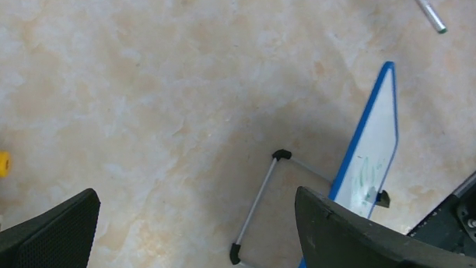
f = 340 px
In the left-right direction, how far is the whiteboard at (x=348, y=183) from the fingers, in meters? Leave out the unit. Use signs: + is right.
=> 0.130
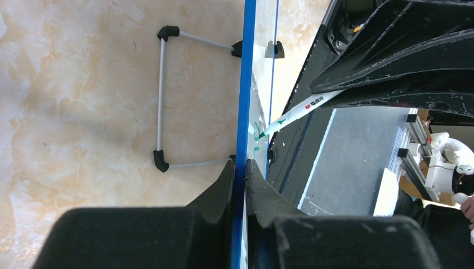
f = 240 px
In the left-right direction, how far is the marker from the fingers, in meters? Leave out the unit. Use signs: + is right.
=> 0.053
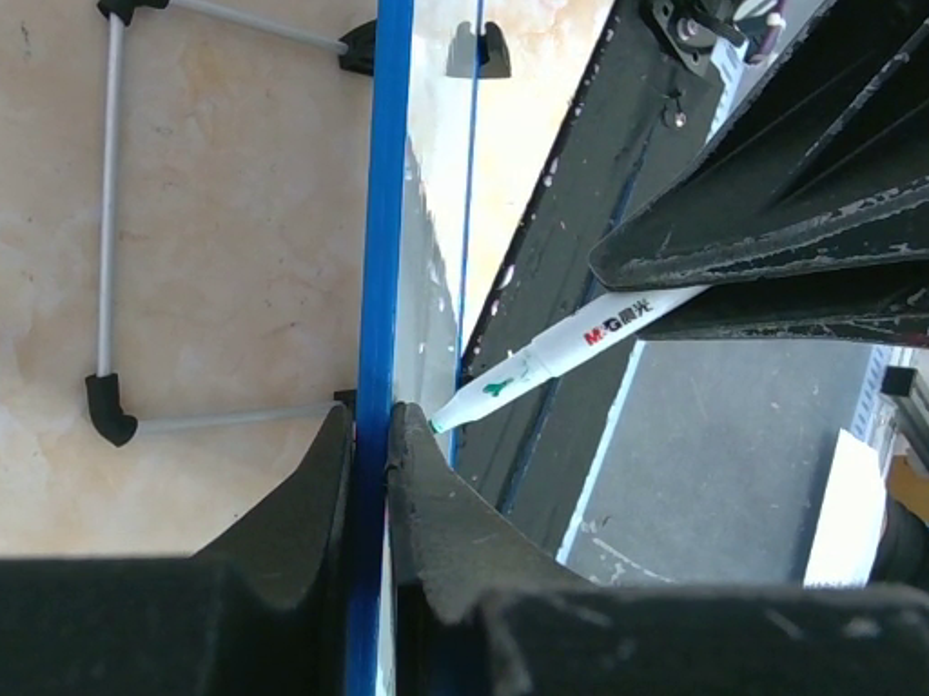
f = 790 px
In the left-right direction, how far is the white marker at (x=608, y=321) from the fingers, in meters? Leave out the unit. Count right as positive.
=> 0.049
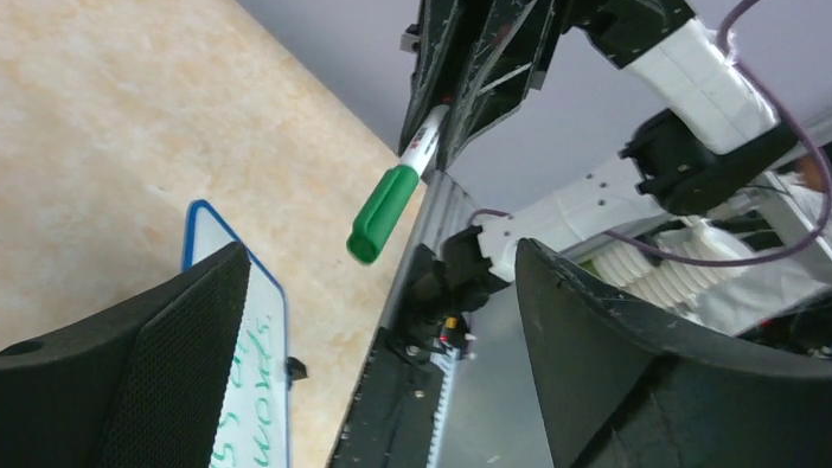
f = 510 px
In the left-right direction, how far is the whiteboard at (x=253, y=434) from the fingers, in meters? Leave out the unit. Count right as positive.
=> -0.097
